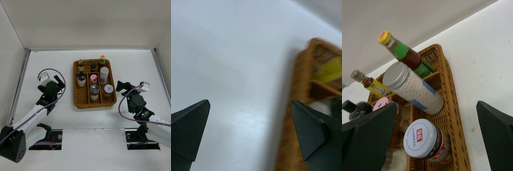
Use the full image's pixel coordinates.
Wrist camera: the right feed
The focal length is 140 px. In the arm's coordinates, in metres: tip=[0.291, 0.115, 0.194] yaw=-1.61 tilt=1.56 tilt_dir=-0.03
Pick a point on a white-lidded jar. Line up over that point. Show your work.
White-lidded jar: at (424, 140)
Going straight down, the gripper lands at: (487, 146)
Gap right in the image ≈ -0.067 m
Gap up in the image ≈ -0.007 m (measured in the arm's xy plane; from this camera angle, the point appears above the landing spot)
Image right, in the arm's axes = (cos(yaw), sin(yaw)) = (cos(-1.61), sin(-1.61)) = (-0.039, -0.999)
Image up, in the arm's axes = (-sin(yaw), cos(yaw)) = (0.999, -0.039)
Move = gap right · image right + gap up · image up = -0.067 · (-0.039, -0.999) + (-0.007) · (0.999, -0.039) = (-0.004, 0.067) m
Target = tip + move = (0.291, 0.115) + (-0.004, 0.067) = (0.287, 0.182) m
Distance to move = √((-0.004)² + 0.067²) = 0.067 m
Lined up already (within 0.02 m)? 0.067 ≥ 0.02, so no
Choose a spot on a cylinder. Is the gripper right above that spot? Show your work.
Cylinder: at (415, 89)
Going straight down, the gripper lands at: (487, 146)
Gap right in the image ≈ -0.089 m
Gap up in the image ≈ 0.098 m
Image right, in the arm's axes = (cos(yaw), sin(yaw)) = (cos(-1.61), sin(-1.61)) = (-0.039, -0.999)
Image up, in the arm's axes = (-sin(yaw), cos(yaw)) = (0.999, -0.039)
Move = gap right · image right + gap up · image up = -0.089 · (-0.039, -0.999) + 0.098 · (0.999, -0.039) = (0.101, 0.085) m
Target = tip + move = (0.291, 0.115) + (0.101, 0.085) = (0.392, 0.200) m
Distance to move = √(0.101² + 0.085²) = 0.132 m
Lined up (within 0.02 m)? 0.132 ≥ 0.02, so no
